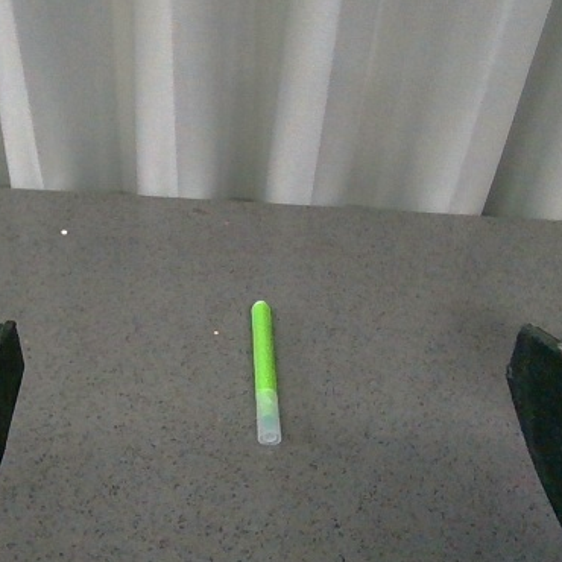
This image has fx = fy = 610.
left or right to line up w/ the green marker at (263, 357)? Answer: right
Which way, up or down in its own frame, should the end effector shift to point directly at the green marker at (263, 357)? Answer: down
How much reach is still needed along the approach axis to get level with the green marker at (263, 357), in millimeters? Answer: 269
